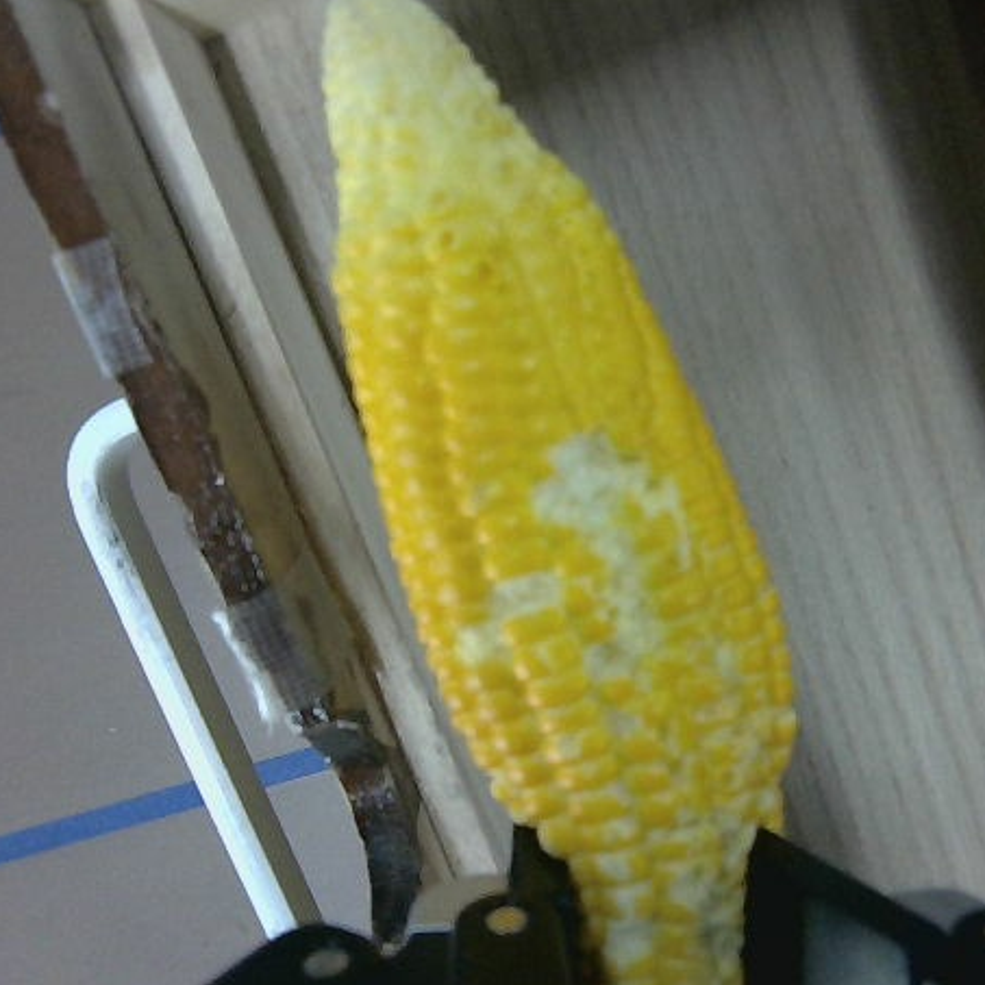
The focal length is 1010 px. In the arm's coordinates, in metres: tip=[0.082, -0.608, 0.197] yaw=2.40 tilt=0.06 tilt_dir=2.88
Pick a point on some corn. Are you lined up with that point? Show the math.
Corn: at (583, 570)
Spot straight below the gripper: (632, 833)
Offset right in the picture ≈ -0.009 m
Offset up in the picture ≈ 0.049 m
Picture right, in the arm's axes = (cos(yaw), sin(yaw)) = (cos(2.40), sin(2.40)) = (-0.737, 0.675)
Picture up, in the arm's axes = (-sin(yaw), cos(yaw)) = (-0.675, -0.737)
Move = offset right × picture right + offset up × picture up = -0.009 × (-0.737, 0.675) + 0.049 × (-0.675, -0.737) = (-0.026, -0.042) m
Goal = tip + move = (0.082, -0.608) + (-0.026, -0.042) = (0.056, -0.650) m
Length of the move = √((-0.026)² + (-0.042)²) = 0.049 m
Lined up (within 0.02 m)? 0.049 ≥ 0.02, so no
